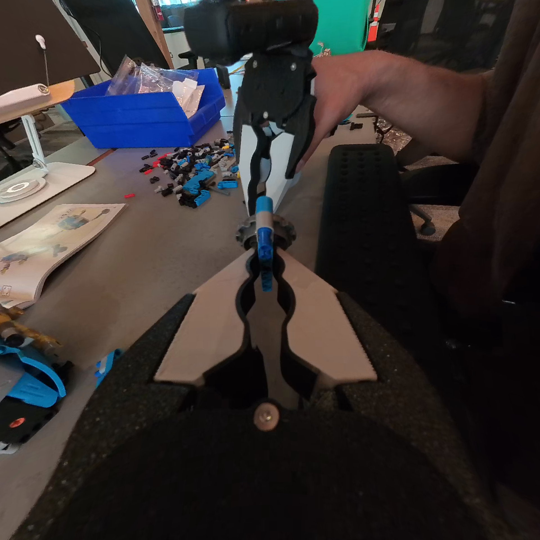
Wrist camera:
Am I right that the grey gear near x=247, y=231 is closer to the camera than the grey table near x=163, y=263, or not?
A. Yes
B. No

A.

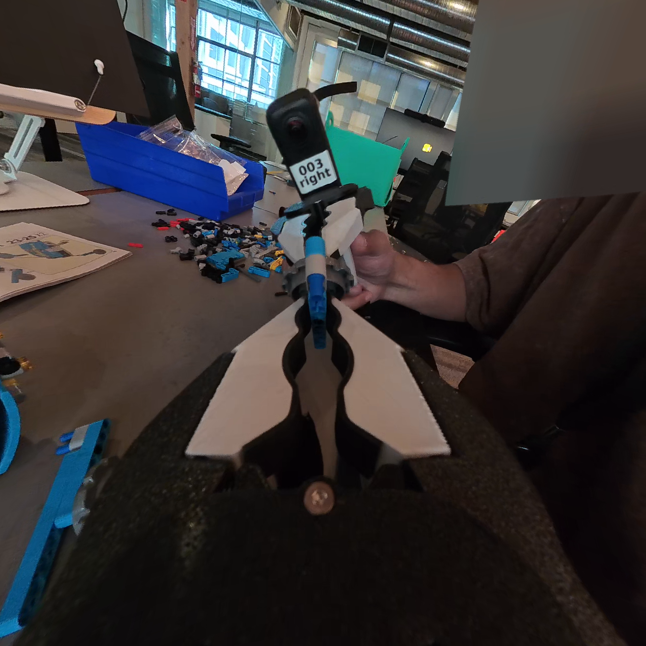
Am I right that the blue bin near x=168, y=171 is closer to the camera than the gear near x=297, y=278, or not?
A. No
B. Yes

A.

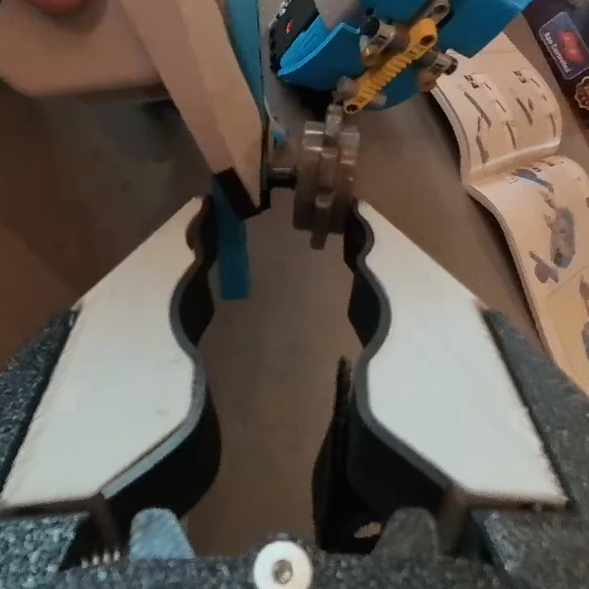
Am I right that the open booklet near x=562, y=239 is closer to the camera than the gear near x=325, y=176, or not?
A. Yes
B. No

B.

